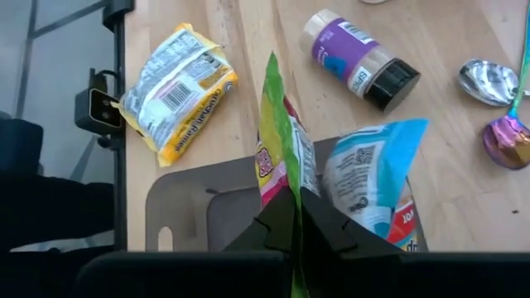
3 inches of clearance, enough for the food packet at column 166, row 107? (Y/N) N.
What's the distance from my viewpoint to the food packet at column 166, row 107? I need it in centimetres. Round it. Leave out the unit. 29
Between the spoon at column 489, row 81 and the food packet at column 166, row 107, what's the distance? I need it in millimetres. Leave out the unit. 300
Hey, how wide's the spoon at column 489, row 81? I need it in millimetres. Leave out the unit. 32
